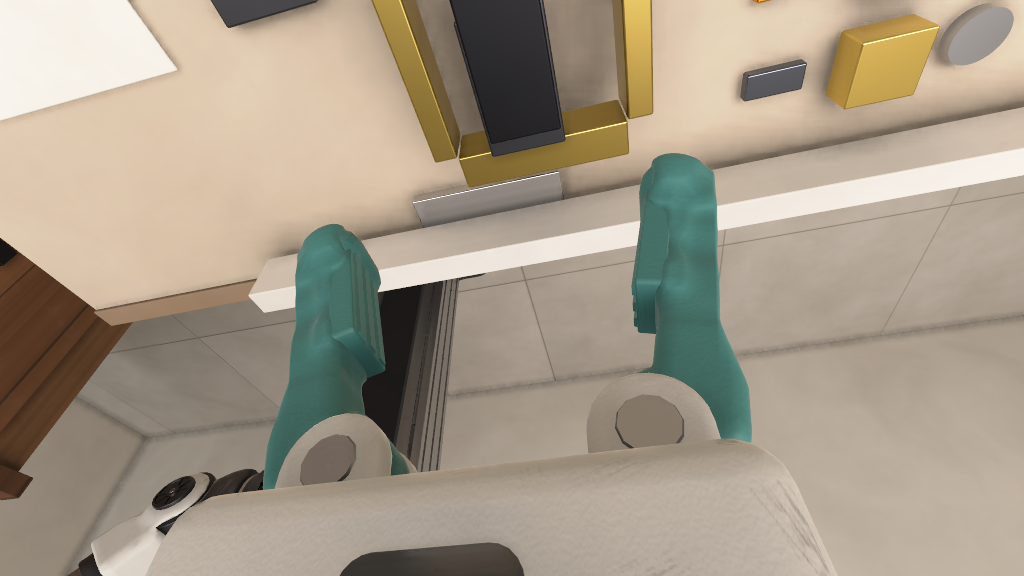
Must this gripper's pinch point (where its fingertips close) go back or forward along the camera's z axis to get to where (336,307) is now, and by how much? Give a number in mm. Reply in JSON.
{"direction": "back", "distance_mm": 22}

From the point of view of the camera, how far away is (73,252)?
0.54m

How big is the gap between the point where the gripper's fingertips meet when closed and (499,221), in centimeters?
35.5

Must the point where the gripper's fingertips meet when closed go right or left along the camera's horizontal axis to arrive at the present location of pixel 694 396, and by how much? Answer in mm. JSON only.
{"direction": "right", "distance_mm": 30}

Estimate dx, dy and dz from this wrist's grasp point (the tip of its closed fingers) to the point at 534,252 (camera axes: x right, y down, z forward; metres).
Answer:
(0.026, -0.018, 0.325)

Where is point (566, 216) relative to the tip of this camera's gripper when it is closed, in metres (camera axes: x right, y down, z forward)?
(0.058, -0.054, 0.331)

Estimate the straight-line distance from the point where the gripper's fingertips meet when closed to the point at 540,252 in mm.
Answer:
327

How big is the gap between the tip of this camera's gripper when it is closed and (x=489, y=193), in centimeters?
36.4

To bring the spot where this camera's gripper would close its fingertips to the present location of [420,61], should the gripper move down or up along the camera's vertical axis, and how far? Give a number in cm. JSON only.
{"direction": "up", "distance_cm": 14.4}

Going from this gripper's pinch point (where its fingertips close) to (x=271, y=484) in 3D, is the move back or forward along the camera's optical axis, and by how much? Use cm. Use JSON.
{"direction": "back", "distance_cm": 4.8}

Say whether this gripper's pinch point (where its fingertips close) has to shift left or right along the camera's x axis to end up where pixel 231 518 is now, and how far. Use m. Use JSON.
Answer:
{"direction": "left", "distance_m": 0.029}

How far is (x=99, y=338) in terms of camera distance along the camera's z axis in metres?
1.09

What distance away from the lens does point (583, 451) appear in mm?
1873

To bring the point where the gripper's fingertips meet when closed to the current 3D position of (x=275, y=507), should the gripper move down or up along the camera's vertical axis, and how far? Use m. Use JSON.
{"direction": "down", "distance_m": 0.043}

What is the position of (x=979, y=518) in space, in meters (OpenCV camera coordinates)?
(1.479, 0.729, 1.429)

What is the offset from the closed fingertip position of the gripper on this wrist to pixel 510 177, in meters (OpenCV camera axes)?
(0.002, -0.078, 0.268)

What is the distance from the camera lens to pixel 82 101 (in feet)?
1.37

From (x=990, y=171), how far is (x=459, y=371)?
6.158 feet

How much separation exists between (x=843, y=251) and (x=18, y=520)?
135.54 inches

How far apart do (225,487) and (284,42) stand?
0.41m
